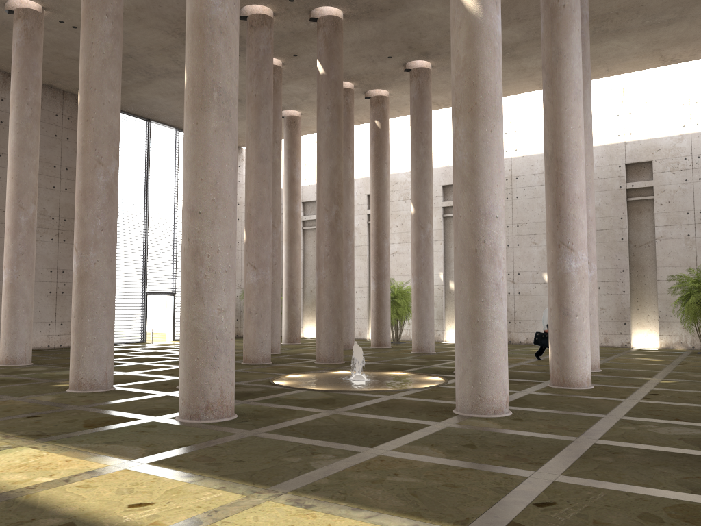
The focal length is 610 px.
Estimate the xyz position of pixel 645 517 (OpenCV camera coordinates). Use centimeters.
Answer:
(226, 195, 465)

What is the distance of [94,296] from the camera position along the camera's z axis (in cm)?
1174

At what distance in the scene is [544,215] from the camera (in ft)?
85.5

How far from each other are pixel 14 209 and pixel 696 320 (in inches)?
880

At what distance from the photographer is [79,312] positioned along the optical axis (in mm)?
11698

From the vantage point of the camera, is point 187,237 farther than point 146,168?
No

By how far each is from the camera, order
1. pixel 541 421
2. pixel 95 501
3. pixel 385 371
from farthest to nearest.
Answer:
pixel 385 371
pixel 541 421
pixel 95 501

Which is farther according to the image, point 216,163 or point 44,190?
point 44,190

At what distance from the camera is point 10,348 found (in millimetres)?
16889

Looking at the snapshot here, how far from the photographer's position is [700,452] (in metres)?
6.74

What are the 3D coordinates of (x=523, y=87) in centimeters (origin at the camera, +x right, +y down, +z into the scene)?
(701, -712, 2463)

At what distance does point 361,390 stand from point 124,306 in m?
18.4

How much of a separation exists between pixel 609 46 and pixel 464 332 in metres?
16.1

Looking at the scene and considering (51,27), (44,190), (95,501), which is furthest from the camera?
(44,190)

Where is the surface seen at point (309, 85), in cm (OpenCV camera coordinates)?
(-166, -713, 2436)

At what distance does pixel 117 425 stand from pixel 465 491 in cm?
516

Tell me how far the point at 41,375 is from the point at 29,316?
11.6 ft

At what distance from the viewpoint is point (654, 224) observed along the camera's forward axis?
942 inches

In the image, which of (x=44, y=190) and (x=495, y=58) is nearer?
(x=495, y=58)

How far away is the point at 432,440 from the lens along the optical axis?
734cm

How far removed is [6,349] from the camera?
55.4 feet

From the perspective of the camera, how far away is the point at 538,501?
5.05m

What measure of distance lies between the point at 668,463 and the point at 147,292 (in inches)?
1006
